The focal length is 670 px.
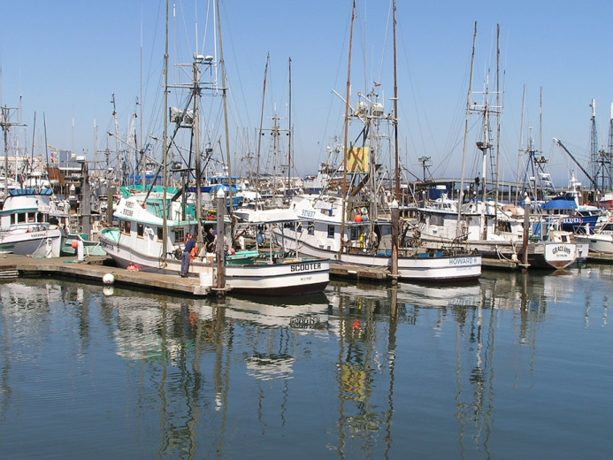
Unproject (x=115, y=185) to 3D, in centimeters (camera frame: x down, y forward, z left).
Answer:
(-409, 6115, 1749)

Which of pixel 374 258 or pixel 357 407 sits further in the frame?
pixel 374 258

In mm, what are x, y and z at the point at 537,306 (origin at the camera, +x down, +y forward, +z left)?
(2905, 25393, -8766)

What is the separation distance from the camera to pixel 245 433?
11943mm

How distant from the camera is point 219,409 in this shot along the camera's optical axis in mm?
13075

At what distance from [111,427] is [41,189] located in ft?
97.5

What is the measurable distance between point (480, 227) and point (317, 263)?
16472mm

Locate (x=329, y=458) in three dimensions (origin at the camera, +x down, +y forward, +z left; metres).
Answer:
(3.76, 11.00, -0.38)

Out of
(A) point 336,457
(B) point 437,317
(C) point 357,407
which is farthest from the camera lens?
(B) point 437,317

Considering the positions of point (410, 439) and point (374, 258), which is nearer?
point (410, 439)

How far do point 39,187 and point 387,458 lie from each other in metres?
37.8

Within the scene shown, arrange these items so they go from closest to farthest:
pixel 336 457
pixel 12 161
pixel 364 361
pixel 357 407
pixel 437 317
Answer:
pixel 336 457 → pixel 357 407 → pixel 364 361 → pixel 437 317 → pixel 12 161

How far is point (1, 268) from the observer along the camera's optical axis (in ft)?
91.3

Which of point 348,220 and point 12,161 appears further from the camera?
point 12,161

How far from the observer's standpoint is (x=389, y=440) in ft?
38.5

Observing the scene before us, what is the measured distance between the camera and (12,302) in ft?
76.3

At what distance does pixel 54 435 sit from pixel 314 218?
72.4 ft

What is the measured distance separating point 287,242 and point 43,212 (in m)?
12.4

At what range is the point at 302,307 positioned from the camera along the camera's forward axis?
2348 centimetres

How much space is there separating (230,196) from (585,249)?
74.0 feet

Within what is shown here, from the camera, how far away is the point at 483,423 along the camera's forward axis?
12.7 meters

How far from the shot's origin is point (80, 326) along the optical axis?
1991cm

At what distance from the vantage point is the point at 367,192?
35.1 meters
